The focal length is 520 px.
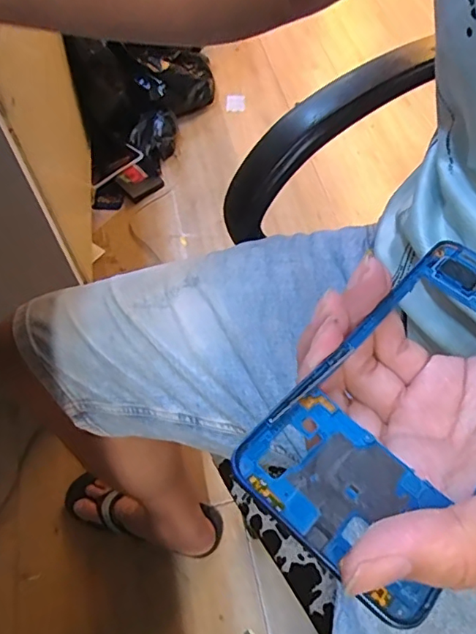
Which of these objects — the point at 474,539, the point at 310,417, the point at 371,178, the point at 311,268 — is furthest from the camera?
the point at 371,178

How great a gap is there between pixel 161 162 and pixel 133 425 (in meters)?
1.051

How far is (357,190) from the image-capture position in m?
1.334

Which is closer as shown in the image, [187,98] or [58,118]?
[58,118]

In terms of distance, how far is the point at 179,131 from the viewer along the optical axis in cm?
144.4

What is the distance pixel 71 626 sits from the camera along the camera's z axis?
837mm

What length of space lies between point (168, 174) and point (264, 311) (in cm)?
105.7

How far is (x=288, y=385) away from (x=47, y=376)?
0.229 meters

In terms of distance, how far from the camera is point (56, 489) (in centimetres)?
94.1

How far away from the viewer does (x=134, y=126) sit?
1420 mm

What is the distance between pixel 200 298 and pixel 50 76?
0.823 metres

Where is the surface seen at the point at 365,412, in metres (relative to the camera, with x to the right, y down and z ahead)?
(0.055, 0.041, 0.222)

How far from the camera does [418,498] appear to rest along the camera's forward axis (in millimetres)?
173

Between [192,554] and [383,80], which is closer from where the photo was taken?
[383,80]

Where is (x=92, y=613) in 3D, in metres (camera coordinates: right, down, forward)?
(-0.229, 0.471, 0.848)

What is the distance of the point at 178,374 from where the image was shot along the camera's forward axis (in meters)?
0.454

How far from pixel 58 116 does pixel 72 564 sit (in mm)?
889

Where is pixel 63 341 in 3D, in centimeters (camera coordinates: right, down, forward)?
(-15.6, 2.2, 48.4)

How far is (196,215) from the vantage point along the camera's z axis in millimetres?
1304

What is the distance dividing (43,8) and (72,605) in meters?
0.851

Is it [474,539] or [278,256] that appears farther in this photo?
[278,256]

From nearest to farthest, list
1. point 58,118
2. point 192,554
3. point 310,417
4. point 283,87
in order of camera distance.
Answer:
point 310,417
point 192,554
point 58,118
point 283,87

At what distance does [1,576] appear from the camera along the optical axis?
879 mm
